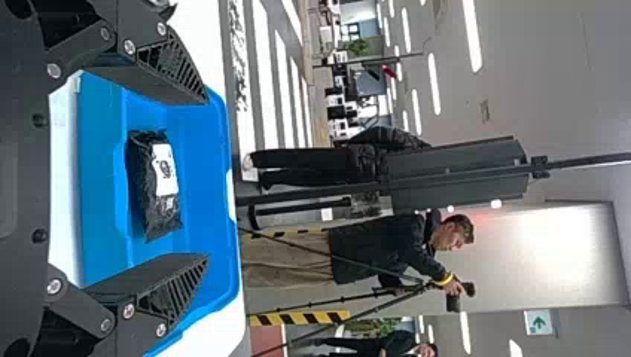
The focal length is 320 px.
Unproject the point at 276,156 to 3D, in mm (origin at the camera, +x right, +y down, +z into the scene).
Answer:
(-409, -184, 2975)

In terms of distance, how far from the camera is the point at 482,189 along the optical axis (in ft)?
5.681

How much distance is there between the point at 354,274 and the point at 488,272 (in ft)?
3.479

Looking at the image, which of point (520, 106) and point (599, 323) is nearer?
point (599, 323)

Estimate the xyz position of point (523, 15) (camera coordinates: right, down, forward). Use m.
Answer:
(2.080, -1.660, 3.288)

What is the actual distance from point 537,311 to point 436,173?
2.390m

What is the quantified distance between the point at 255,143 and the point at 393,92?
4.763 m

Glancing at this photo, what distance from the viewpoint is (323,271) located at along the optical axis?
6.862 ft

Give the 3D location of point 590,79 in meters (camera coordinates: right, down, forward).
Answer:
(2.026, -0.733, 2.408)

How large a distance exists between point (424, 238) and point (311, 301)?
1011mm

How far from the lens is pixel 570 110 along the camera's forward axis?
2.655 meters

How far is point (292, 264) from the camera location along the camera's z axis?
6.961ft

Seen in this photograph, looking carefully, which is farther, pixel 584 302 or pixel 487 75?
pixel 487 75

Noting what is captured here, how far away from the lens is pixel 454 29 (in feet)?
17.534

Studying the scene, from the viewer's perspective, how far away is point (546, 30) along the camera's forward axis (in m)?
2.899

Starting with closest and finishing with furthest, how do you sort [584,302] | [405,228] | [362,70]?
[405,228]
[584,302]
[362,70]

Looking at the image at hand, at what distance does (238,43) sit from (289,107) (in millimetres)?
1915

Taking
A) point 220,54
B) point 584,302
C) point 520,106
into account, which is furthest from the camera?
point 520,106

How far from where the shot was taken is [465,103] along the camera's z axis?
5.167 m

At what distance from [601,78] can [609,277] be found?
140.2 cm

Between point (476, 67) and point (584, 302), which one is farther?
point (476, 67)

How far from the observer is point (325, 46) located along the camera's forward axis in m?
7.324

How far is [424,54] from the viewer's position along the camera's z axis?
22.806 ft
